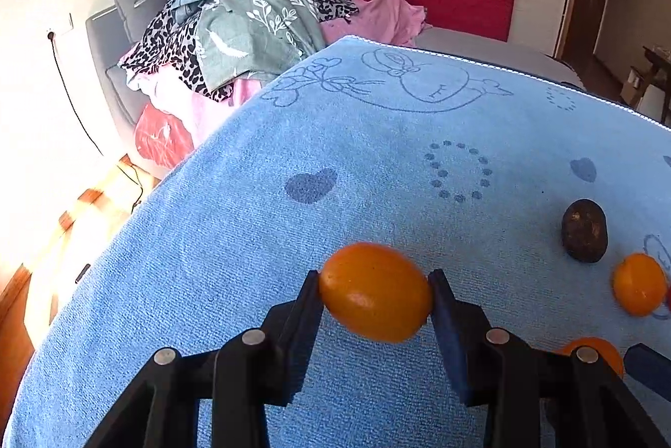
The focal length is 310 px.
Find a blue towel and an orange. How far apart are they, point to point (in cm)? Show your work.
Blue towel: pixel (458, 163), depth ≈ 22.8 cm
Orange: pixel (377, 292), depth ≈ 10.4 cm
Difference in the image plane ≈ 8.6 cm
Depth difference = 22.8 − 10.4 = 12.4 cm
Distance = √(difference in the image plane² + depth difference²) = √(8.6² + 12.4²) = 15.1 cm
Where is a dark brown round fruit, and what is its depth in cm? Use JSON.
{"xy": [583, 233], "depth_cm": 16.1}
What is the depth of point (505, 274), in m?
0.162
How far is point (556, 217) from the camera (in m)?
0.195
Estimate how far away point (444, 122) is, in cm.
26.8
